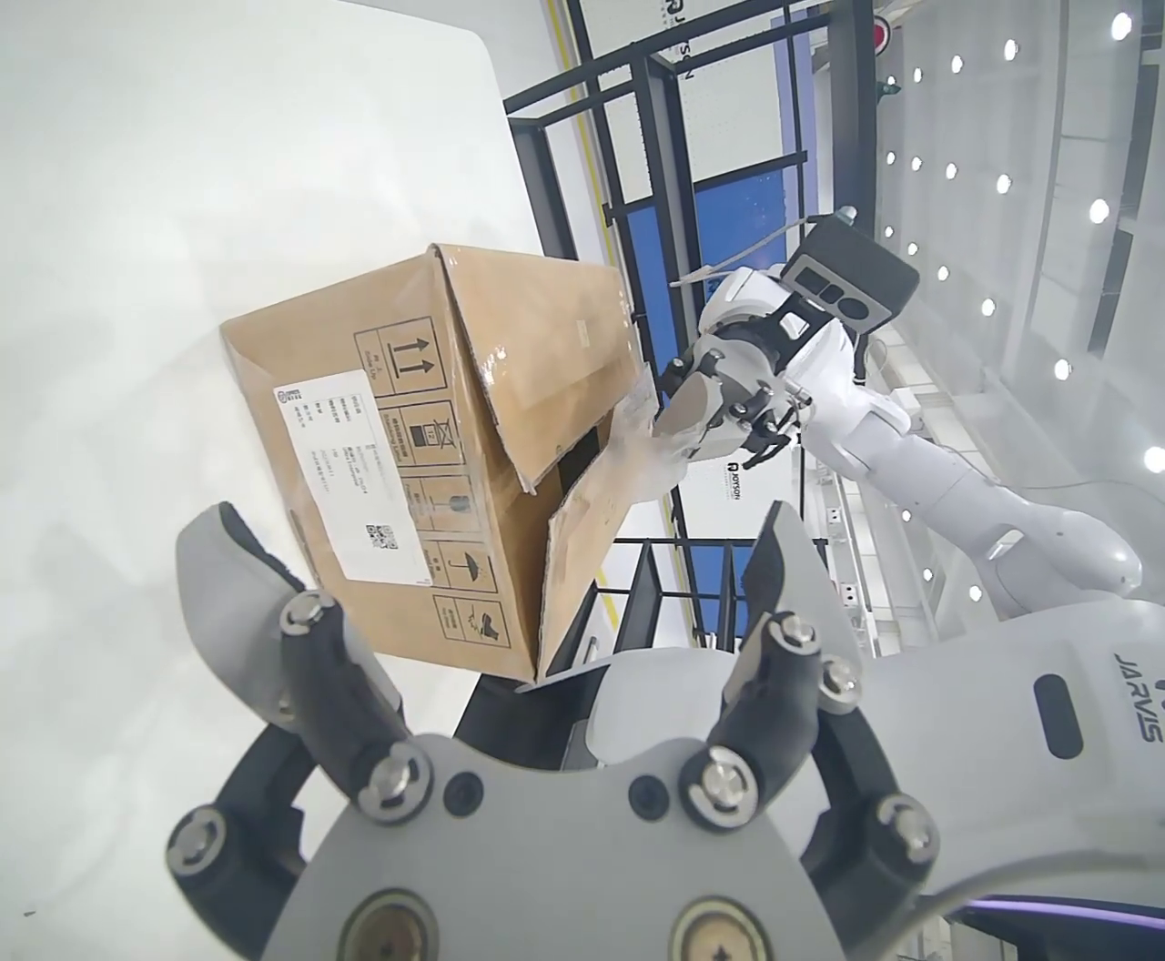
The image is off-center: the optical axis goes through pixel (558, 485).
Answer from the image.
where is the white paper label relative to the camera? answer as x, y, z in centimetres, using x right, y down, z forward. (-12.6, -4.0, 23.8)
